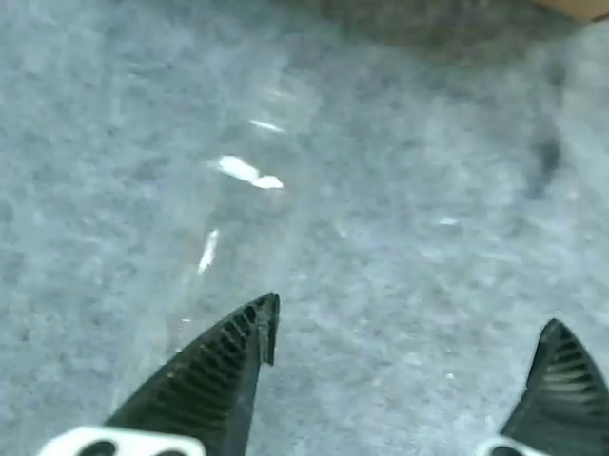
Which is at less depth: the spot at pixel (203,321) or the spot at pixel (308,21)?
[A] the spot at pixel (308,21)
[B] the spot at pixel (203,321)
A
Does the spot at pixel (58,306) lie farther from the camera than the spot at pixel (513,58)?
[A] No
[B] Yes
B
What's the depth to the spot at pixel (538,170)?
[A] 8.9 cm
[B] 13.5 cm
B
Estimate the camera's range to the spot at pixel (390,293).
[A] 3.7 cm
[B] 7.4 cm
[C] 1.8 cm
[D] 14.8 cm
D
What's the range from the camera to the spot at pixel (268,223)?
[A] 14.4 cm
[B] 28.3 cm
A
